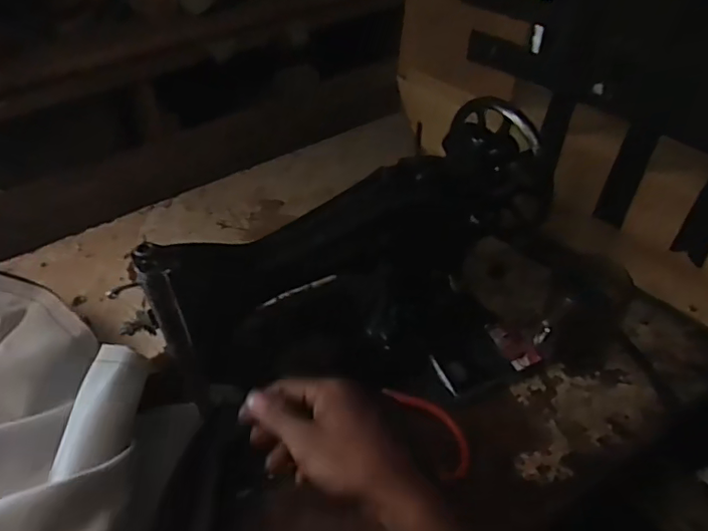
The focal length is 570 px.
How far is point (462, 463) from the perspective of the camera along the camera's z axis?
0.472 meters

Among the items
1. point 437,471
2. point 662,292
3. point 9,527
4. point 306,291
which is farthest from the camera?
point 306,291

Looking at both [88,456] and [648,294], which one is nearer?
[88,456]

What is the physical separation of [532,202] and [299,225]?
21.8 cm

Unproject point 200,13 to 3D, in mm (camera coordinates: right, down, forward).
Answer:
(-208, -341, 776)

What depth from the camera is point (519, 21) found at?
0.556 meters

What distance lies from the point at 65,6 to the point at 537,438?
777mm

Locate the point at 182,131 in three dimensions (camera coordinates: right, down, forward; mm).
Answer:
(-256, -199, 855)

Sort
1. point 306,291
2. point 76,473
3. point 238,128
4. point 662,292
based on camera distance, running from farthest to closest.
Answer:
point 238,128
point 306,291
point 662,292
point 76,473

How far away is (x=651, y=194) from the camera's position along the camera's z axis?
522mm

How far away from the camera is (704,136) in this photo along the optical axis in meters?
0.468

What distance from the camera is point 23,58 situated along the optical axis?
2.228 ft

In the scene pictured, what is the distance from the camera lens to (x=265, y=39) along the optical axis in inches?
31.87

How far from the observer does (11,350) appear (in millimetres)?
514

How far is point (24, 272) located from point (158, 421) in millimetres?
296

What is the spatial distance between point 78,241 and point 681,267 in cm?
66.6

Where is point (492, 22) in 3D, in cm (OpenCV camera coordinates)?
(14.2, -24.8, 57.7)

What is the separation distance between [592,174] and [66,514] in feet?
1.701

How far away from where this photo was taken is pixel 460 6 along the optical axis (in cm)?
59.5

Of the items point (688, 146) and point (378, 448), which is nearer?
point (378, 448)

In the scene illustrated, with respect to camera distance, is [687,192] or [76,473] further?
[687,192]

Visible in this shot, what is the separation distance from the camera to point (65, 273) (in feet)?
2.173

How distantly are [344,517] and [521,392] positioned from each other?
198mm
